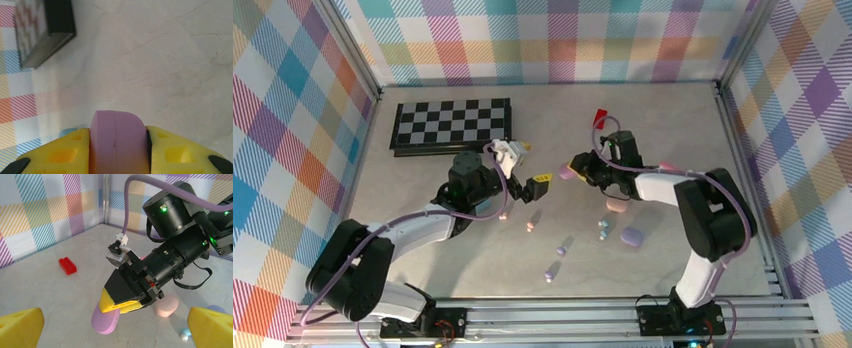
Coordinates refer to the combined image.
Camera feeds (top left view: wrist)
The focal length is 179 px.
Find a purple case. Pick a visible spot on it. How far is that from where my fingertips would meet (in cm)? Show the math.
Where the fingertips would meet: at (118, 137), depth ≈ 9.3 cm
Purple case: at (118, 142), depth ≈ 6.7 cm
Ahead = object depth - fingertip depth = 6.7 - 9.3 = -2.6 cm
Right of the fingertips ≈ 0.0 cm
Down from the fingertips ≈ -0.8 cm
Straight-line distance = √(ahead² + right² + down²) = √((-2.6)² + 0.0² + (-0.8)²) = 2.7 cm
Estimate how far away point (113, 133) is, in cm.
6.9
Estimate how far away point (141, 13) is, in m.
0.159
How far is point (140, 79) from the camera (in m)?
0.170
